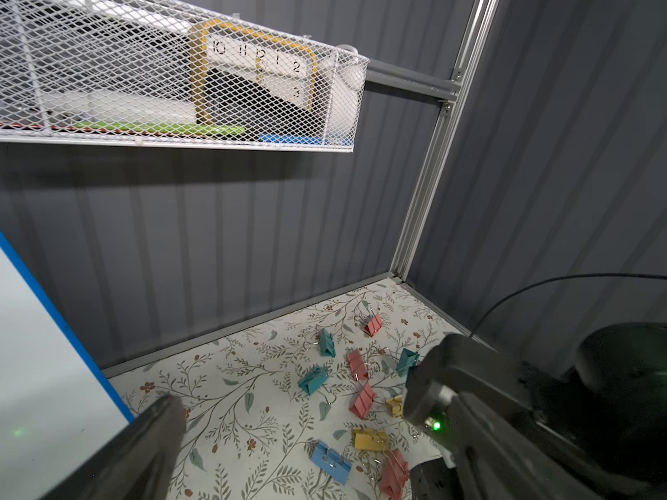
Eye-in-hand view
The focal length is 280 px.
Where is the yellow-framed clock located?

The clock is in the white mesh basket.

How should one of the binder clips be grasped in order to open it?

Squeeze its two wire handles together.

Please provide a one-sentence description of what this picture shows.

The picture shows colored binder clips scattered on a surface with a leafy floral pattern, beneath a white mesh basket mounted against a grey panelled wall, with dark robotic equipment in the foreground.

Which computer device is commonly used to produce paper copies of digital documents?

A printer

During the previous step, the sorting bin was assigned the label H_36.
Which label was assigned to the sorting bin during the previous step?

H_36

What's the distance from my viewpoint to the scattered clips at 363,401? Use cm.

The scattered clips at 363,401 sits 45.4 cm from the camera.

